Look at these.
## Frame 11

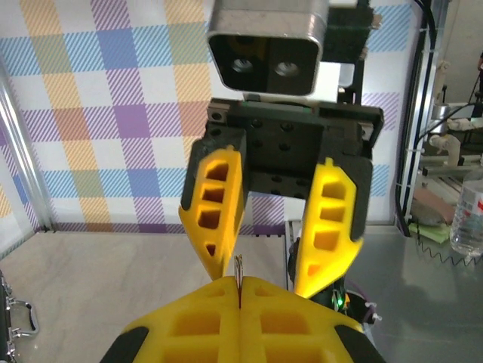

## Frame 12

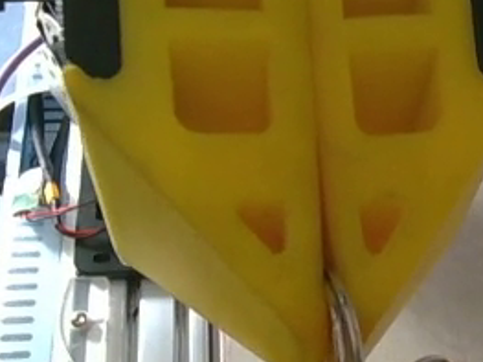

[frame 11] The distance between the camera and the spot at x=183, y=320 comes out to 7.1 cm.
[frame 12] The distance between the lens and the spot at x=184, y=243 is 8.0 cm.
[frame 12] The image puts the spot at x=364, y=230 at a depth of 7.7 cm.
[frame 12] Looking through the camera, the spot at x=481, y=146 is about 7.8 cm away.
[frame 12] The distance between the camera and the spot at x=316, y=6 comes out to 8.1 cm.
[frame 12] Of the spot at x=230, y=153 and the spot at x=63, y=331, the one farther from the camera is the spot at x=63, y=331.
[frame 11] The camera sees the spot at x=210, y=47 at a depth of 11.3 cm.
